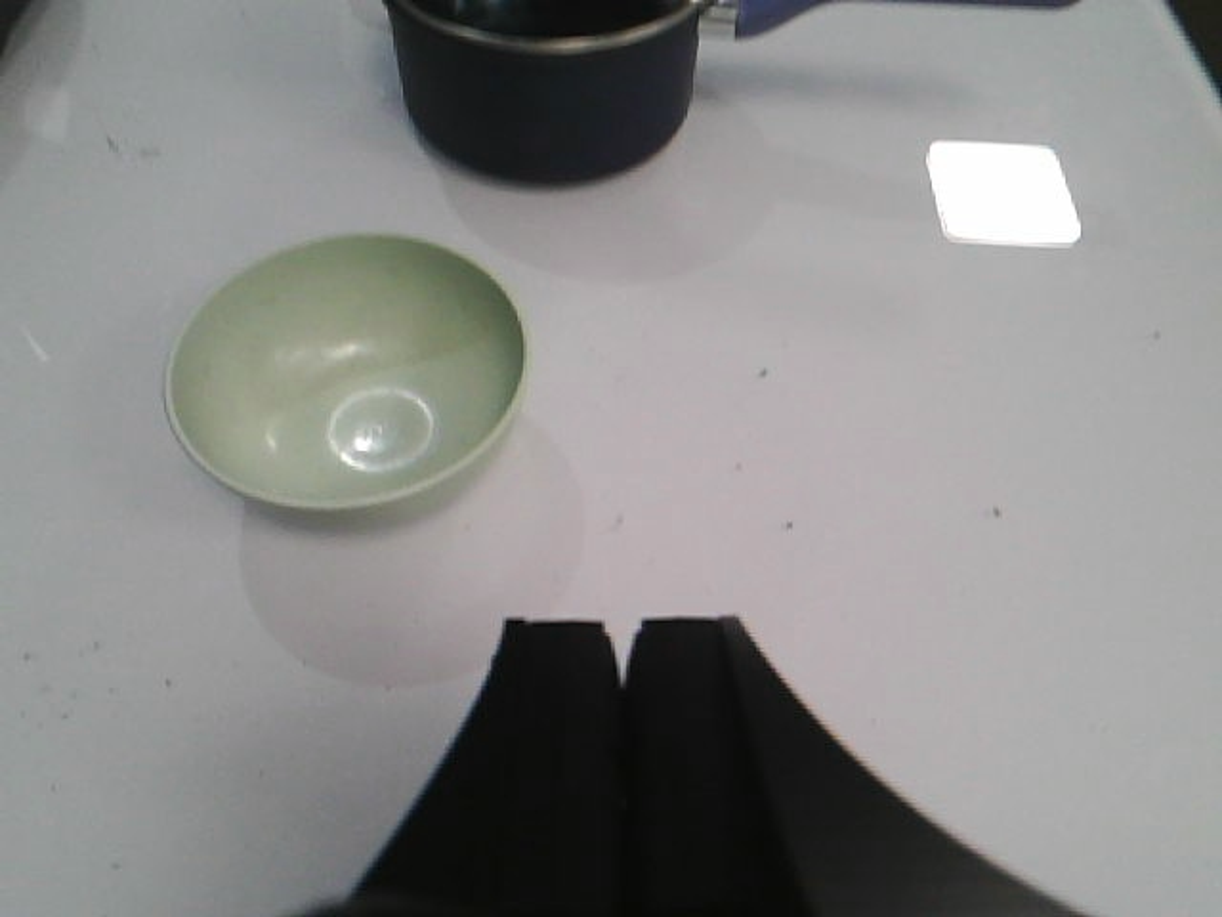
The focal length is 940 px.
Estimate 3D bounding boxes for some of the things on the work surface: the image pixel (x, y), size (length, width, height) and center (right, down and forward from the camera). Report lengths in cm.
- green bowl: [356, 371]; [13.1, 11.3, 4.6]; [-10.4, -3.4, 39.4] cm

